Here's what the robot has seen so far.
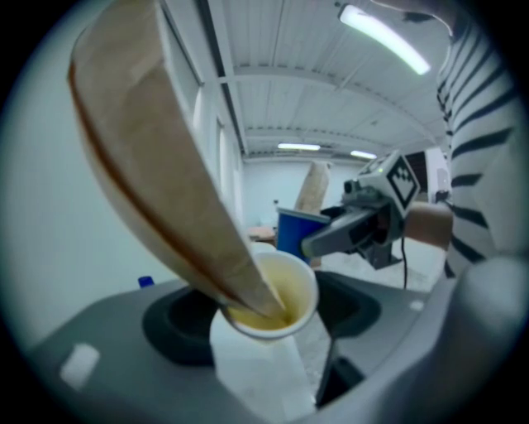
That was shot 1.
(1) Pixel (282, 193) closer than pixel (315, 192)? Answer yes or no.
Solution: no
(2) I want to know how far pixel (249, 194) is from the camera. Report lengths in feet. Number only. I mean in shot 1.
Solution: 13.3
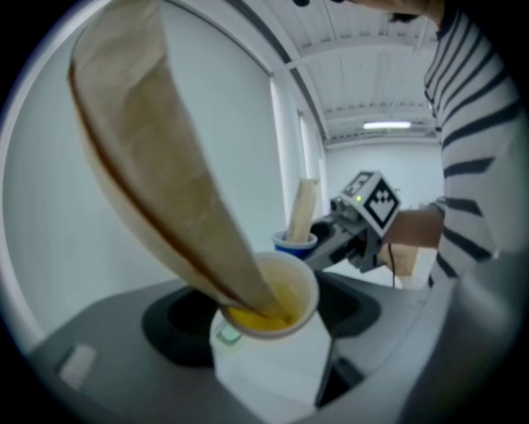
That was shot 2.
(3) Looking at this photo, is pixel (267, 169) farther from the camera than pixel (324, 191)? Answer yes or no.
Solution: no
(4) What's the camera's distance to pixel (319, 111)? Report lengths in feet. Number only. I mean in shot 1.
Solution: 6.6
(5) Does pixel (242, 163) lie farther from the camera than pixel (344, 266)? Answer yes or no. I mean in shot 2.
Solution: no
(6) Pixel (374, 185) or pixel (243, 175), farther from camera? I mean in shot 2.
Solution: pixel (243, 175)
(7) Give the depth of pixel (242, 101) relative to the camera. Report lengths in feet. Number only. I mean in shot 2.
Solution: 2.2
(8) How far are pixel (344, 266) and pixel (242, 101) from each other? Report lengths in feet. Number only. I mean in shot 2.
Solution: 5.7
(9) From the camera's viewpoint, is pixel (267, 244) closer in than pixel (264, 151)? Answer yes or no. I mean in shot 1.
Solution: yes
